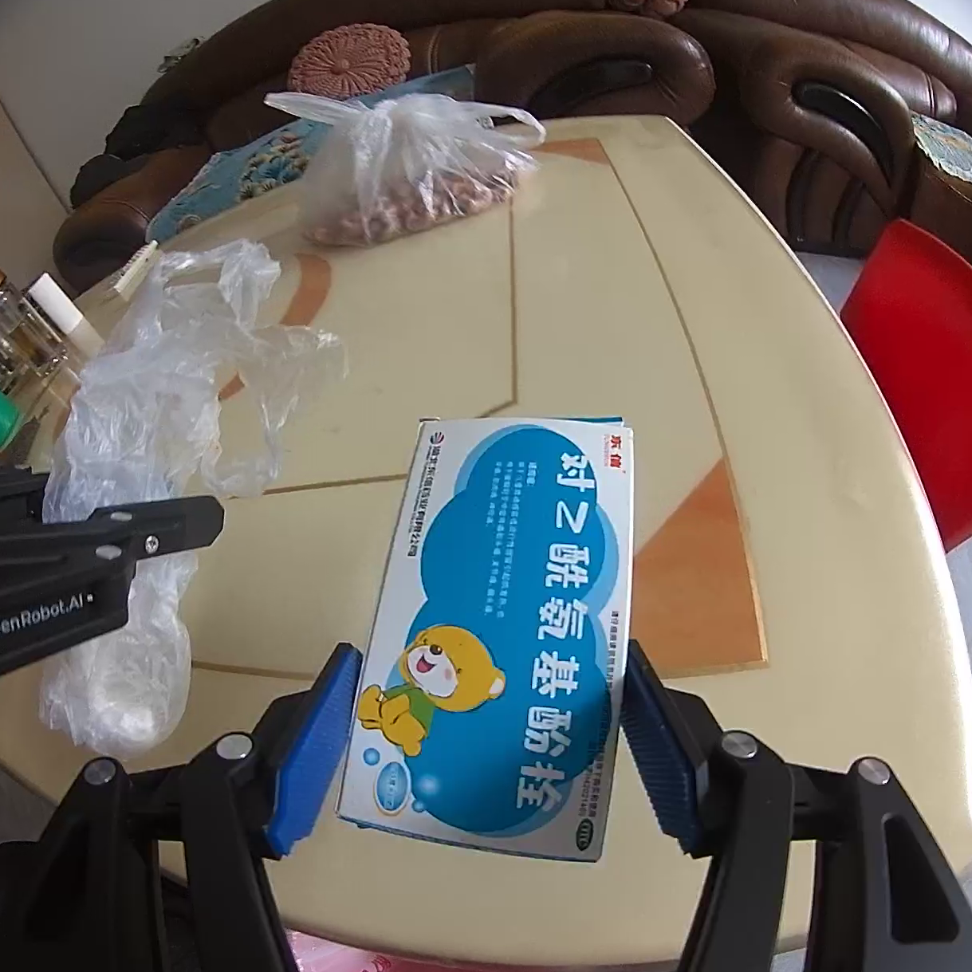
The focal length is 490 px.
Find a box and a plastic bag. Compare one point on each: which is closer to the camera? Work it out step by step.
Box: at (493, 663), depth ≈ 10.6 cm
Plastic bag: at (414, 162), depth ≈ 32.4 cm
Compare the depths: 10.6 < 32.4
Answer: box
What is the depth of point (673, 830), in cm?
6.9
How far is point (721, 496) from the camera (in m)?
0.199
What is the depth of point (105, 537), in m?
0.100
